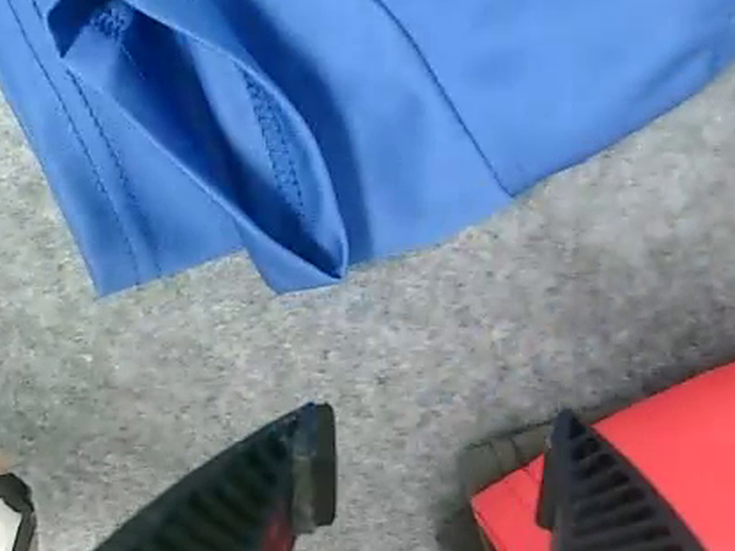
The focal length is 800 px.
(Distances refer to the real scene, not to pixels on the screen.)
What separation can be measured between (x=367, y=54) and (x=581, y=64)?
0.058 meters

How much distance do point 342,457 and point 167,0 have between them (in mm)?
144

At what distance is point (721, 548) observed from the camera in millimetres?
231

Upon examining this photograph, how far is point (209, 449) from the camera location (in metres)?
0.251

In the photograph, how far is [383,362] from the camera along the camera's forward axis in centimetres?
24.4

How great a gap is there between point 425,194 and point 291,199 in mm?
38

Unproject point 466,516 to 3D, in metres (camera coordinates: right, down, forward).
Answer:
(0.033, 0.079, 0.259)

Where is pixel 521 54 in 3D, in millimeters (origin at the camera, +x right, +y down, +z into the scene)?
(41, -59, 213)

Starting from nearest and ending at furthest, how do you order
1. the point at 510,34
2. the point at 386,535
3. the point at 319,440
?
the point at 319,440, the point at 510,34, the point at 386,535

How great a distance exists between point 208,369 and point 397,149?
0.087 m

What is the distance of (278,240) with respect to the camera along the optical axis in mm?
218

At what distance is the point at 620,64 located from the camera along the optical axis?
0.215 metres

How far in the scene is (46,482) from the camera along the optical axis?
24.9cm

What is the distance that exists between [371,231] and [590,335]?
7.6cm

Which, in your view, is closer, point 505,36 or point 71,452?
point 505,36

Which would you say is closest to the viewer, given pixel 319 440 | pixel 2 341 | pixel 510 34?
pixel 319 440

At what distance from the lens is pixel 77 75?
0.200 metres

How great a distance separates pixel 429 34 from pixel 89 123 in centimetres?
9.3

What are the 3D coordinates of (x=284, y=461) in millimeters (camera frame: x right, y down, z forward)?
(-12, 28, 118)

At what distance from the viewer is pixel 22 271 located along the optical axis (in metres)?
0.229

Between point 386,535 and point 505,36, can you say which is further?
point 386,535

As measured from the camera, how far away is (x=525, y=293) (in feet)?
0.781

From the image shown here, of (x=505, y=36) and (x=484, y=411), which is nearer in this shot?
(x=505, y=36)
